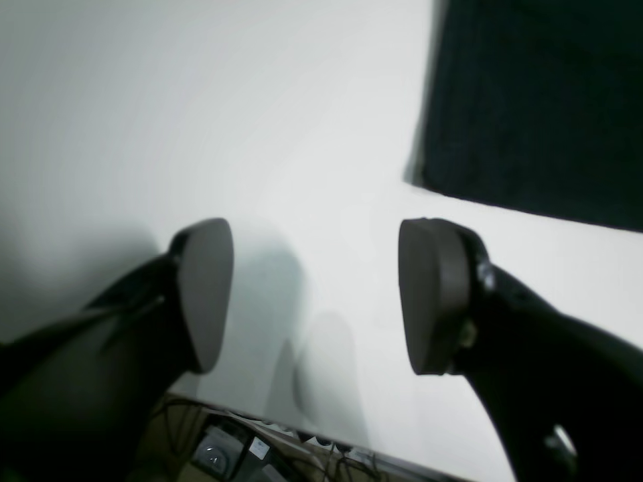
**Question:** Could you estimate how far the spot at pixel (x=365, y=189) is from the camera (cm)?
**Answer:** About 18.4 cm.

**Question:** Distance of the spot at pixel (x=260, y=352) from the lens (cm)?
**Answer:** About 16.4 cm.

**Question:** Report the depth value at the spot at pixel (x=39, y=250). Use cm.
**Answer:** About 18.8 cm.

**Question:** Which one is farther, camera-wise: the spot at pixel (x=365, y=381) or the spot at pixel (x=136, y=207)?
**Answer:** The spot at pixel (x=136, y=207).

